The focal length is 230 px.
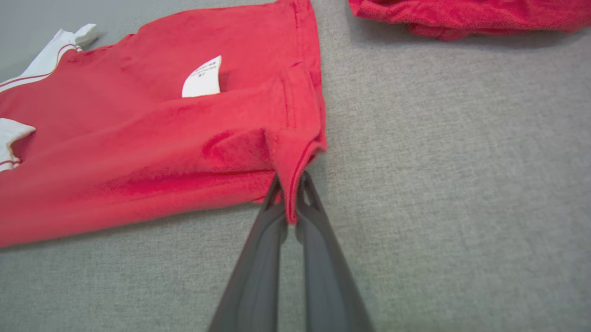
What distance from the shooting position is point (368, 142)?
13.5 cm

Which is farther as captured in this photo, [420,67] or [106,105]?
[106,105]

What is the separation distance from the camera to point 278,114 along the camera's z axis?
0.410ft

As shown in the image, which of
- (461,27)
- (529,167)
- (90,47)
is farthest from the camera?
(90,47)

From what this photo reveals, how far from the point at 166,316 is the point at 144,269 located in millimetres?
31

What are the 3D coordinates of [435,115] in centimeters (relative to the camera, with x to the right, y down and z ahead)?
(8.5, -2.8, 13.4)

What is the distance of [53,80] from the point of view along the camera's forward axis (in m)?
0.228

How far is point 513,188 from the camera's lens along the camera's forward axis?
0.368 ft

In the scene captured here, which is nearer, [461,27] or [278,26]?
[461,27]

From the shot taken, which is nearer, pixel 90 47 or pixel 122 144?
pixel 122 144

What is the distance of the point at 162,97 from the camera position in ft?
0.571

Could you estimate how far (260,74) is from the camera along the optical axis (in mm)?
166

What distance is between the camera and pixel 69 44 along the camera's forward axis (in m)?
0.265

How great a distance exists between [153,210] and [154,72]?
11.9 cm

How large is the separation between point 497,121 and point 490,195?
45 millimetres

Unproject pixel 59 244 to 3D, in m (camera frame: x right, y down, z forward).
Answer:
(-0.169, 0.059, 0.155)

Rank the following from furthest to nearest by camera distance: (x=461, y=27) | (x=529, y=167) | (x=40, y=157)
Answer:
(x=40, y=157) > (x=461, y=27) > (x=529, y=167)

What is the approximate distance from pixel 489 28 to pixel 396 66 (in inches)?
2.41

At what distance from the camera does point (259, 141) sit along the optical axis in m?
0.121

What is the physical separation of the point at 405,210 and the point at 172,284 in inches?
5.46

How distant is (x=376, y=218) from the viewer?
0.120 meters

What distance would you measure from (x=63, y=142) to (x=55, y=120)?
0.037 meters

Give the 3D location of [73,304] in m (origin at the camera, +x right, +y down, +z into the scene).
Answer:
(-0.144, 0.093, 0.139)
